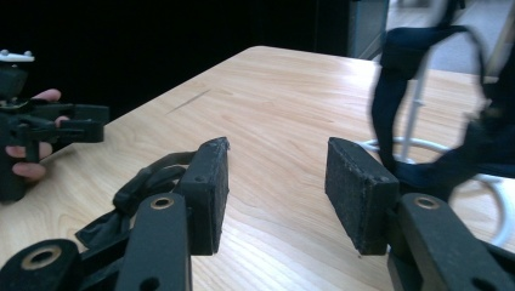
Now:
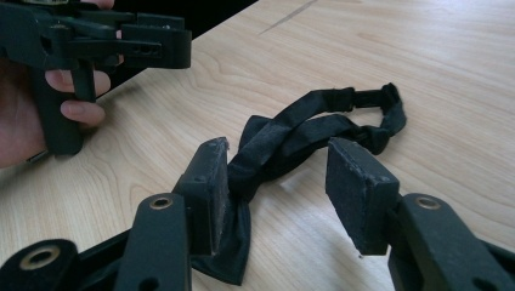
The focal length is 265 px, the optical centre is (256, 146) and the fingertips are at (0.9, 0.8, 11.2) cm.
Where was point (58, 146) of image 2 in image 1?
[7, 193]
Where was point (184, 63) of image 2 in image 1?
[99, 139]
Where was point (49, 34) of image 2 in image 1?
[16, 129]
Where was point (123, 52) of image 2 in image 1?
[59, 135]
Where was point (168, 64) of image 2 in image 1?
[88, 140]
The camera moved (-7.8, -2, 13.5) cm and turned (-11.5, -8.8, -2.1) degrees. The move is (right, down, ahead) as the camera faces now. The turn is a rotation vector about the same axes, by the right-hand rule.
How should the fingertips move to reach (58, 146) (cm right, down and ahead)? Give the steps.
In image 1: (7, 193)
Lens distortion: small
Corrected for the turn = (7, 193) rotated by (11.5, 8.8, 2.1) degrees = (76, 130)
Disparity in x = 76 - 58 = 18 px
Pixels from centre = 76 - 256 = -180 px
Depth = (focal length * move right - pixels from centre * move ahead) / disparity = (265 * (-7.8) - (-180) * 13.5) / 18 = (-2067 - (-2430)) / 18 = 363 / 18 = 20.2 cm
Right of the camera ≈ -15.3 cm
Down from the camera ≈ 0.0 cm
Offset = (right, down, depth) - fingertips = (-15.3, 0.0, 20.2) - (0.9, 0.8, 11.2) = (-16.2, -0.8, 9.0) cm
Would closing now pinch that exact spot? no
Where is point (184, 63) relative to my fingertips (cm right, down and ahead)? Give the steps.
In image 1: (99, 139)
Lens distortion: small
Corrected for the turn = (99, 139) rotated by (11.5, 8.8, 2.1) degrees = (148, 82)
Disparity in x = 148 - 184 = -36 px
Pixels from centre = 148 - 256 = -108 px
Depth = (focal length * move right - pixels from centre * move ahead) / disparity = (265 * (-7.8) - (-108) * 13.5) / (-36) = (-2067 - (-1458)) / (-36) = -609 / (-36) = 16.9 cm
Right of the camera = (x - centre x) * depth / focal length = (184 - 256) * 16.9 / 265 = -4.6 cm
Down from the camera = (y - centre y) * depth / focal length = (63 - 146) * 16.9 / 265 = -5.3 cm
Offset = (right, down, depth) - fingertips = (-4.6, -5.3, 16.9) - (0.9, 0.8, 11.2) = (-5.5, -6.1, 5.7) cm
Would closing now pinch that exact spot? no
